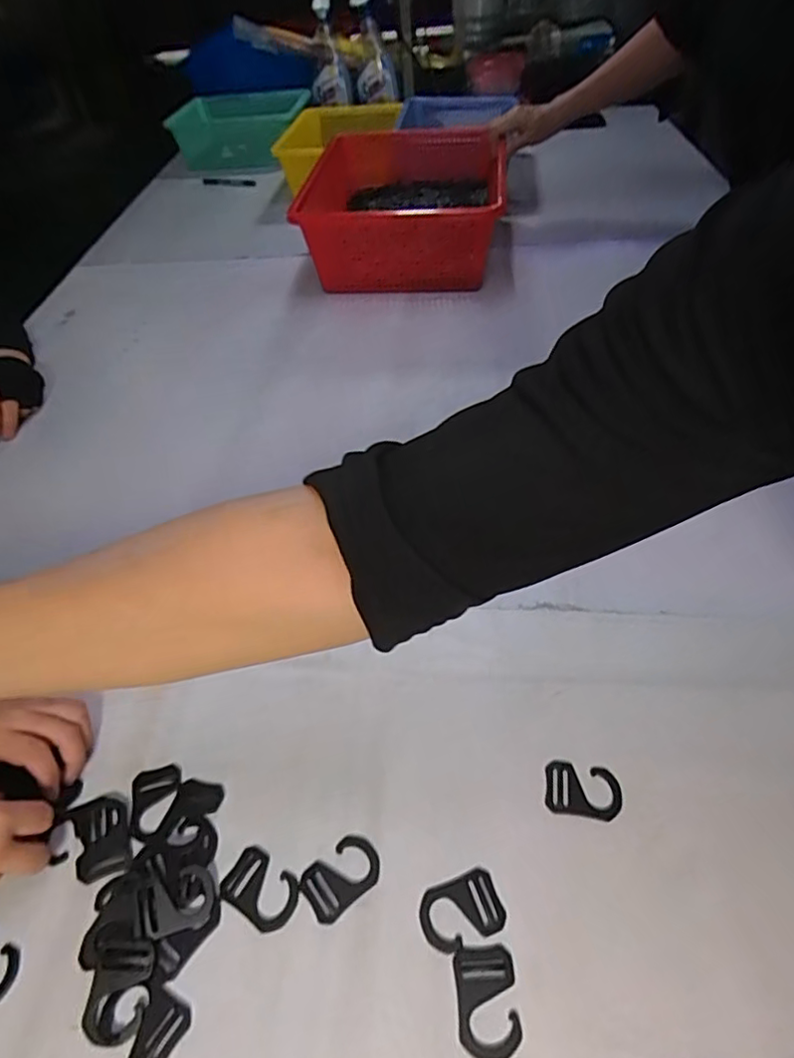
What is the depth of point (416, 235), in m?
0.899
